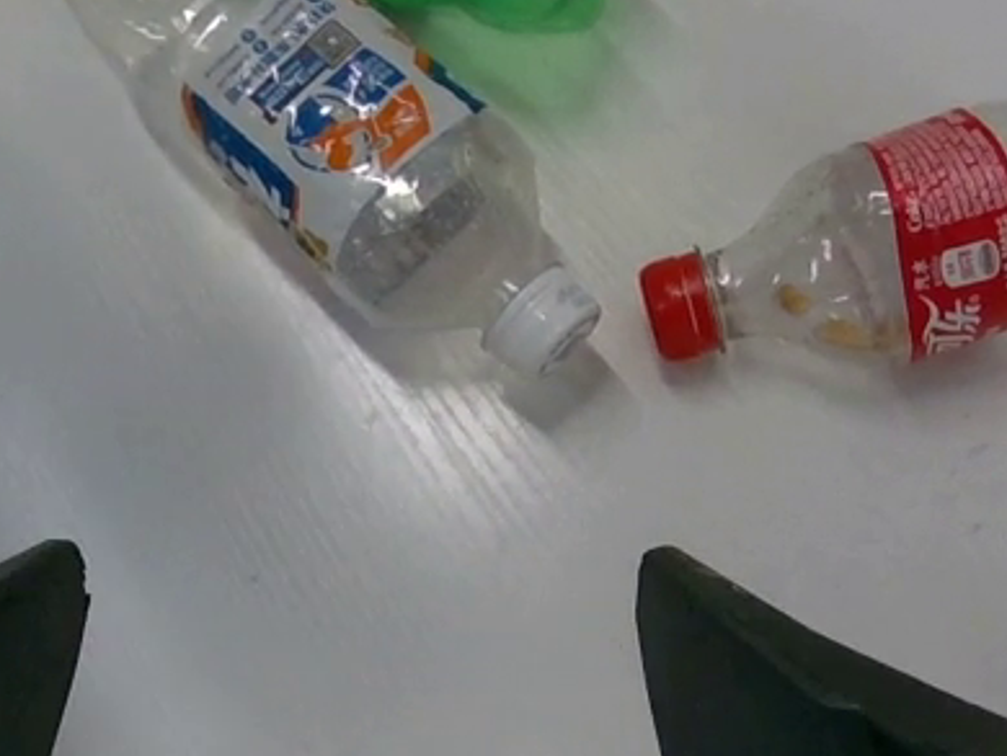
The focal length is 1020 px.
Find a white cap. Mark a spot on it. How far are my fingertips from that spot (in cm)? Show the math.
Where the fingertips would meet: at (354, 569), depth ≈ 14.9 cm
White cap: at (553, 316), depth ≈ 27.1 cm
Ahead = object depth − fingertip depth = 27.1 − 14.9 = 12.2 cm
Right of the fingertips ≈ 4.8 cm
Down from the fingertips ≈ -5.2 cm
Total distance = √(ahead² + right² + down²) = √(12.2² + 4.8² + (-5.2)²) = 14.1 cm
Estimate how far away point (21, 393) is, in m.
0.345
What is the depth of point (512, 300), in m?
0.276
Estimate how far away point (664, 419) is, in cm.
30.7
